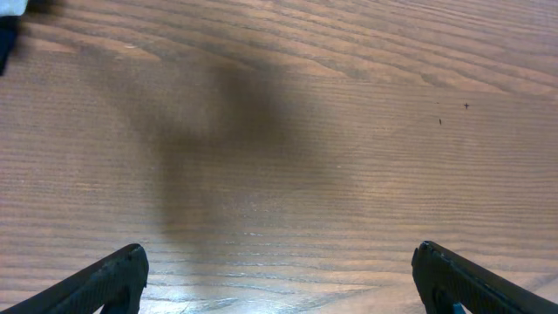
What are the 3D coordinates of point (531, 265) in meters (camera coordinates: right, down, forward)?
(0.232, 0.100, 0.260)

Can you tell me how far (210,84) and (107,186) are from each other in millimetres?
108

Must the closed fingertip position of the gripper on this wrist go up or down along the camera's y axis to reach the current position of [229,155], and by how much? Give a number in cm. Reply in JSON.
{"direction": "up", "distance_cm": 3.5}

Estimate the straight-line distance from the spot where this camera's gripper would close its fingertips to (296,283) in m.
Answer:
0.134

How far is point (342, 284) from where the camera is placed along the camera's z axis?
22.1 cm

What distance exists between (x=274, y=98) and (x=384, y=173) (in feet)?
0.377

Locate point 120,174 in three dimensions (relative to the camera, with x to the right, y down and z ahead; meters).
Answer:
(-0.116, 0.012, 0.204)

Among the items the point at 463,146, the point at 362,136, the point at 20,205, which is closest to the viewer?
the point at 20,205

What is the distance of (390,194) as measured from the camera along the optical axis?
0.245 metres

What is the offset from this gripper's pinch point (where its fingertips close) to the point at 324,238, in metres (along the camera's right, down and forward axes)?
(0.035, 0.031, 0.130)

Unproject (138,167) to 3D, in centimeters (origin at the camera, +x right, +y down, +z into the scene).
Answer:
(-10.5, 0.8, 20.7)

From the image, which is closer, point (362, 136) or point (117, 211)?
point (117, 211)

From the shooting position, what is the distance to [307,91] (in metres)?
0.248

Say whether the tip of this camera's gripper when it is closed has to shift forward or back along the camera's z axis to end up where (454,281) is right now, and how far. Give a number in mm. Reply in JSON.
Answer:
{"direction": "back", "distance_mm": 21}

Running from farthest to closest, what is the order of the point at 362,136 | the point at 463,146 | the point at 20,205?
the point at 463,146 → the point at 362,136 → the point at 20,205

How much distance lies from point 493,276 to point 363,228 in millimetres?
170

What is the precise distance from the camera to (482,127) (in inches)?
11.02

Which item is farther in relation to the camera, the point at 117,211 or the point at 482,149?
the point at 482,149

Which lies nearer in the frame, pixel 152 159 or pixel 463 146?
pixel 152 159

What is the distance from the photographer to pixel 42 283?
18.1 centimetres

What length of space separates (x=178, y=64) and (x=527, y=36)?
38.0cm

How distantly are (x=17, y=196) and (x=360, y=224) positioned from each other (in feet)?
0.813

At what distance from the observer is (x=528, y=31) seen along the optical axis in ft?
1.052

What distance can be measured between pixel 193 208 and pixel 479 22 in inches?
13.84

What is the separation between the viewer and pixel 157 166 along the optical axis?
21.0cm

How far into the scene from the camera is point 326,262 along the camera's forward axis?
0.222 meters

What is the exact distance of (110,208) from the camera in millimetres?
198
